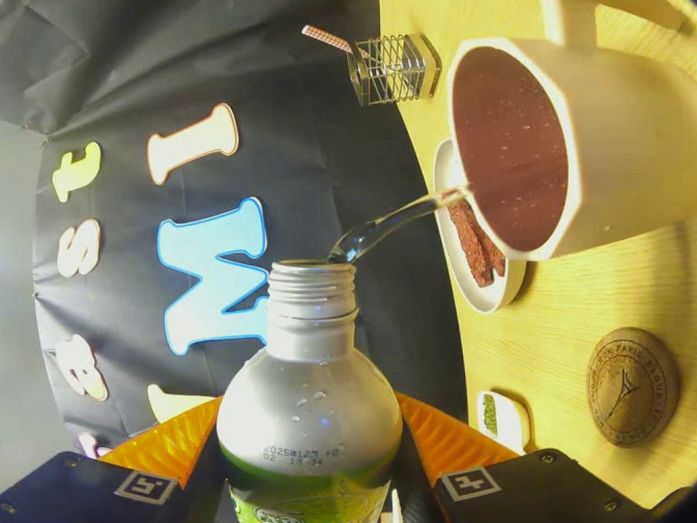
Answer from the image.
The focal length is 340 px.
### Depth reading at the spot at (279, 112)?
Approximately 68.9 cm

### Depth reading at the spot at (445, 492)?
Approximately 6.2 cm

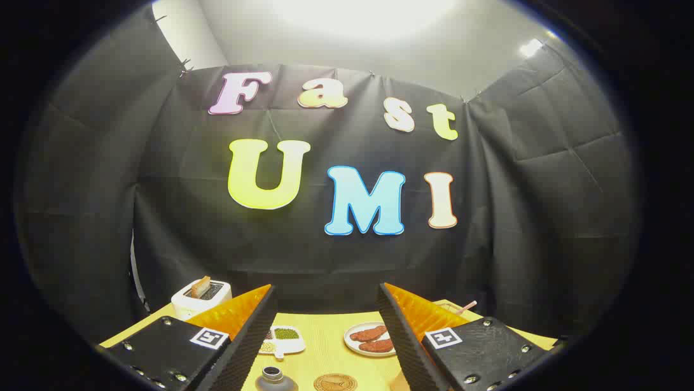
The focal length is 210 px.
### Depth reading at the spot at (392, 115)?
Approximately 92.4 cm

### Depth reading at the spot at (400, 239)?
Approximately 79.3 cm

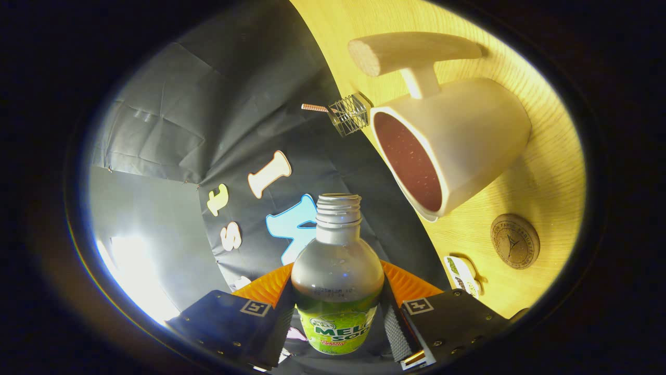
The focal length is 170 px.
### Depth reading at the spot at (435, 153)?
Approximately 5.0 cm

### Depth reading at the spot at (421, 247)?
Approximately 52.0 cm

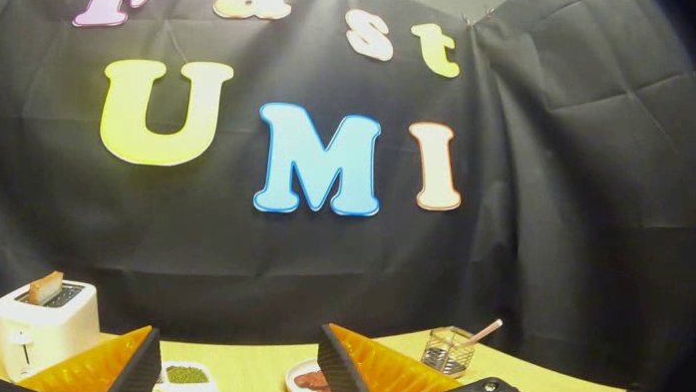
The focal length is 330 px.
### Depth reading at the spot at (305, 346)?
Approximately 59.7 cm

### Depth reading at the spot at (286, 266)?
Approximately 70.0 cm

